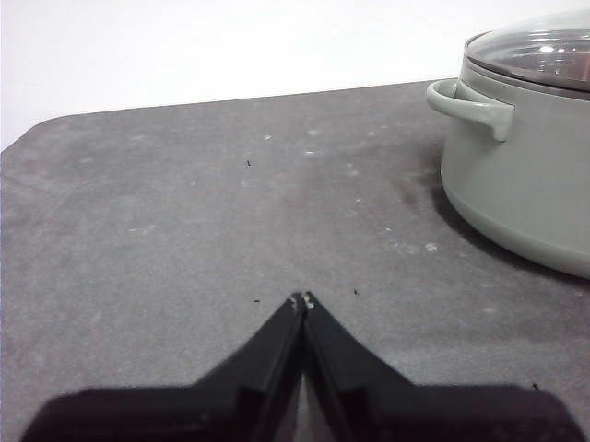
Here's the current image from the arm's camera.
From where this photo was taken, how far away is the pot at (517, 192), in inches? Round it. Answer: That's 11 in.
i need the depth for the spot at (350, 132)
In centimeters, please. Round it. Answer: The spot at (350, 132) sits about 59 cm away.
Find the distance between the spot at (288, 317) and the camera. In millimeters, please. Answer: It's roughly 110 mm from the lens.
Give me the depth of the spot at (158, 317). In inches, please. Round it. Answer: I'd estimate 12 in.
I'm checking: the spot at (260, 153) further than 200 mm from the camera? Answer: yes
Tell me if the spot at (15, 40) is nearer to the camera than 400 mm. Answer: no
